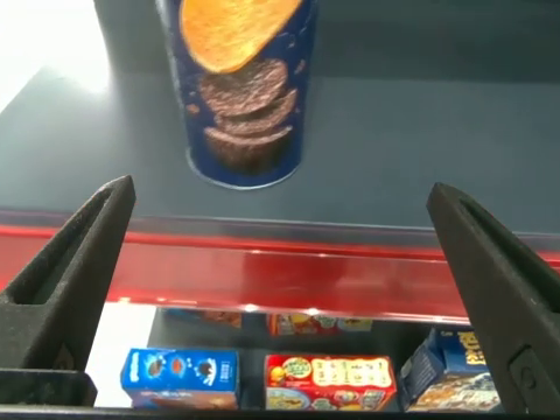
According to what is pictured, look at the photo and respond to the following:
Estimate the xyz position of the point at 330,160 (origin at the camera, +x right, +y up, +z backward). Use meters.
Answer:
(0.028, 0.028, -0.221)

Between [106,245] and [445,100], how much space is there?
0.238m

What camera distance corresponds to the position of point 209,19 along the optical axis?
141 millimetres

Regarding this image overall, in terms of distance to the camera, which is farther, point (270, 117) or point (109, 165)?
point (109, 165)

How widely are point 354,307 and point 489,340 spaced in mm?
104

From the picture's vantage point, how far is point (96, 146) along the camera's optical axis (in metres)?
0.223

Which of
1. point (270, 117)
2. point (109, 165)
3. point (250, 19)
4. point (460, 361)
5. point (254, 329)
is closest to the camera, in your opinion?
point (250, 19)

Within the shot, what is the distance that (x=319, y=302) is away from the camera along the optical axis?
19.8 cm

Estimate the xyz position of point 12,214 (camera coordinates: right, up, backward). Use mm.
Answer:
(-139, -2, -187)

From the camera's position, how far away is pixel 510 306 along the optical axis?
90 mm

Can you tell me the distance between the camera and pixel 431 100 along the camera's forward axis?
0.261 meters

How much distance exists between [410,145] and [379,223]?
6.6cm

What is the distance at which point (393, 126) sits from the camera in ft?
0.795

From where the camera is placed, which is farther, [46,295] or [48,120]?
[48,120]

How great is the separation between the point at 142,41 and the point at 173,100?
0.314 feet

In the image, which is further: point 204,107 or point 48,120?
point 48,120

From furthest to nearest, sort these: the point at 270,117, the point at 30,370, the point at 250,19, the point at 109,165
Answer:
the point at 109,165
the point at 270,117
the point at 250,19
the point at 30,370

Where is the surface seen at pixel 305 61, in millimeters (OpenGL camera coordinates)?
(10, 63, -163)

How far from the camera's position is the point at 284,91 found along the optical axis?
0.545 feet

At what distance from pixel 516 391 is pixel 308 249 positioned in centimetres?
10.8

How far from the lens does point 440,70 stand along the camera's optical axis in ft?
0.936

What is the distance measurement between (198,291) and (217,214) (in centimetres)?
4.2

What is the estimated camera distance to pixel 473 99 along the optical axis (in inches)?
10.35
